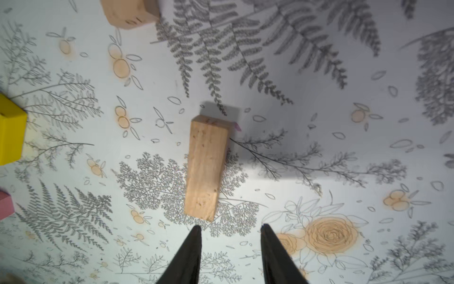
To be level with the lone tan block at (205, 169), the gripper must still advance 0.028 m.
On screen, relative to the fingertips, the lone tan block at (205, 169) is higher.
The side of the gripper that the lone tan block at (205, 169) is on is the left.
